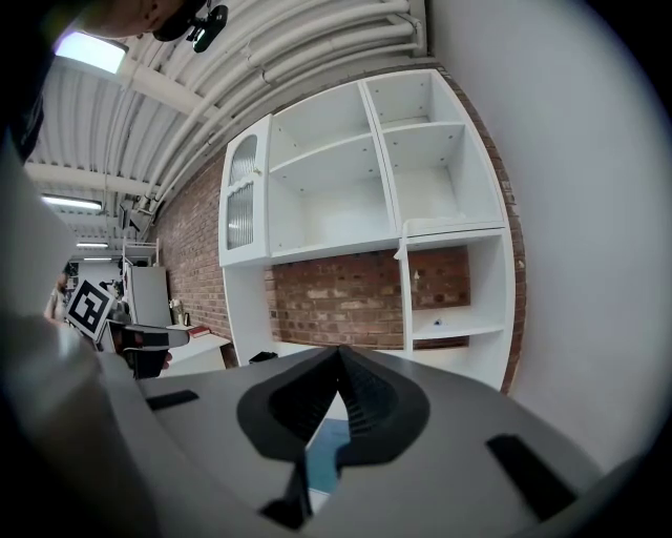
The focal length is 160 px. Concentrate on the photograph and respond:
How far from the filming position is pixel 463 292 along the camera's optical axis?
1.865ft

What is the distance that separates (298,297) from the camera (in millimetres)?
839

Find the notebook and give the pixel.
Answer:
(323, 462)

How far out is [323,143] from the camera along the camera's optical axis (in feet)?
2.239

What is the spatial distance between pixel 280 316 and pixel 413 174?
98.9 centimetres

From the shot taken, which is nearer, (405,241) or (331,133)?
(405,241)

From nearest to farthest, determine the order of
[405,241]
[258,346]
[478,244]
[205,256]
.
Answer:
[405,241]
[478,244]
[258,346]
[205,256]

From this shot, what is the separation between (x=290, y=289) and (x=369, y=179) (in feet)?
2.241

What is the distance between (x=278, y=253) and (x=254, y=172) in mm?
345

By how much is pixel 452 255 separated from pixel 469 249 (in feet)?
0.340

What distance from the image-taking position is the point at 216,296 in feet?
3.727

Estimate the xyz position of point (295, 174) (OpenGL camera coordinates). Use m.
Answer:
(-0.171, 0.361, -0.560)

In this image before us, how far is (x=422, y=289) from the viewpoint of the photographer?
2.071 ft

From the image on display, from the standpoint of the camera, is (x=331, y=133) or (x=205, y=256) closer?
(x=331, y=133)

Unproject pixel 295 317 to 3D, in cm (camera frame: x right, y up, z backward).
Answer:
(-24.4, -28.3, -85.0)

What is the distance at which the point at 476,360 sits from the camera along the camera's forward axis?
1.378 ft

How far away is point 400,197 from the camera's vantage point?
1.931 ft

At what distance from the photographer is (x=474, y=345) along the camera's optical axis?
1.484ft
